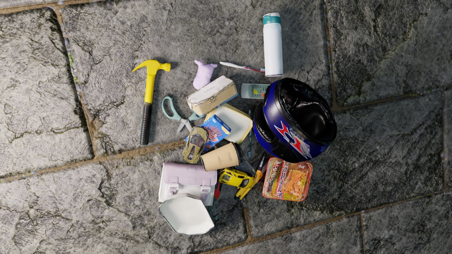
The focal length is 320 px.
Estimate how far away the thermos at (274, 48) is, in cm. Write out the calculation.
Opposite edges: (271, 12), (274, 76)
Physical size across the line of sight ≈ 23.2 cm
Size in pixels = √((274 − 271)² + (76 − 12)²) = 64 px
Depth = focal length × physical size ÷ size in pixels = 320 × 23.2 ÷ 64 = 116.0 cm
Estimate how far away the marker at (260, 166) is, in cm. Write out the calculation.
Opposite edges: (266, 152), (255, 184)
Physical size across the line of sight ≈ 13.0 cm
Size in pixels = √((266 − 255)² + (184 − 152)²) = 34 px
Depth = focal length × physical size ÷ size in pixels = 320 × 13.0 ÷ 34 = 122.4 cm
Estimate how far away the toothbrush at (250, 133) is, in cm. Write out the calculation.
Opposite edges: (250, 109), (249, 158)
Physical size across the line of sight ≈ 18.6 cm
Size in pixels = √((250 − 249)² + (158 − 109)²) = 49 px
Depth = focal length × physical size ÷ size in pixels = 320 × 18.6 ÷ 49 = 121.5 cm
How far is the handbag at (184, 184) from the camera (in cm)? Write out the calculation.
Opposite edges: (159, 184), (216, 183)
Physical size across the line of sight ≈ 20.8 cm
Size in pixels = √((216 − 159)² + (184 − 183)²) = 57 px
Depth = focal length × physical size ÷ size in pixels = 320 × 20.8 ÷ 57 = 116.8 cm
